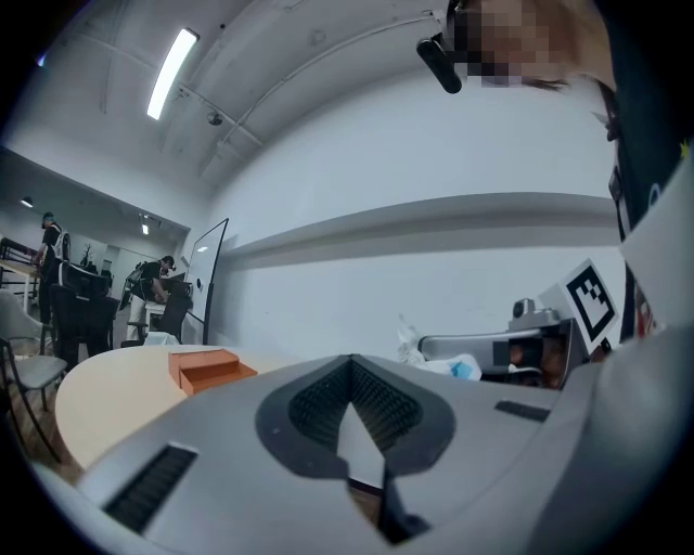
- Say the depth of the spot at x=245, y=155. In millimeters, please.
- 1867 mm.
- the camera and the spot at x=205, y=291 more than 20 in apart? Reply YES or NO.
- YES.
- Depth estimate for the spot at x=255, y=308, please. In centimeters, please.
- 115.7 cm.
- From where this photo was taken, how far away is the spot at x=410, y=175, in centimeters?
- 60.5 cm.
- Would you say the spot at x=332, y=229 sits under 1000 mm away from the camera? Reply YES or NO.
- YES.
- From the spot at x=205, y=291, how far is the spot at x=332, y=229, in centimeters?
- 116.0 cm.
